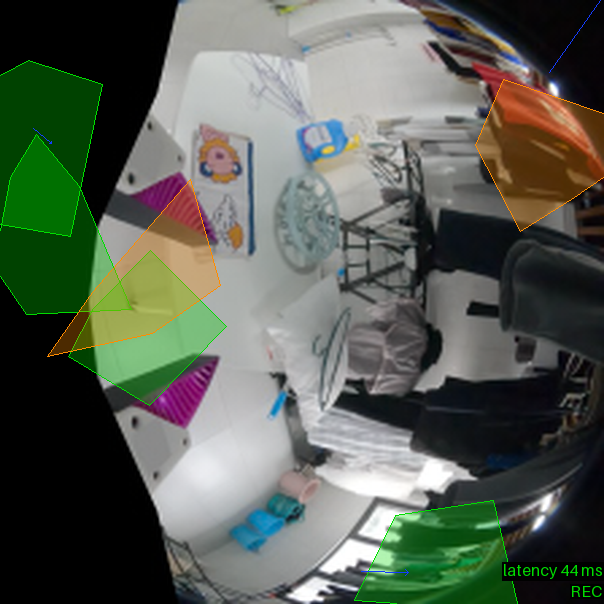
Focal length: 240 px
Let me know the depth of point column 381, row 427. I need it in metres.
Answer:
Approx. 1.46m.
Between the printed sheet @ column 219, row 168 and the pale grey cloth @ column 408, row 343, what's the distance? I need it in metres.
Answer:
Approx. 1.22m.
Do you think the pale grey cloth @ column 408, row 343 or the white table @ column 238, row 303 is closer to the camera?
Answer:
The white table.
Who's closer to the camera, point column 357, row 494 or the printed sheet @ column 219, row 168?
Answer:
The printed sheet @ column 219, row 168.
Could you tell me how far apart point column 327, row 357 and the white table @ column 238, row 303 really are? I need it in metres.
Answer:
Approx. 0.33m.
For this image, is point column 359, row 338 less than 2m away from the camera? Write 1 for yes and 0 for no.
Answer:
1
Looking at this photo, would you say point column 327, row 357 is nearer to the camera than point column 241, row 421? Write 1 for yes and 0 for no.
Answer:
1
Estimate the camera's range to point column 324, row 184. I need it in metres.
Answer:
Approx. 0.82m.
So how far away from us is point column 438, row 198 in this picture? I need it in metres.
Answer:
Approx. 1.41m.
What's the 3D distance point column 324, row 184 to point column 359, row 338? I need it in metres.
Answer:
Approx. 0.90m.
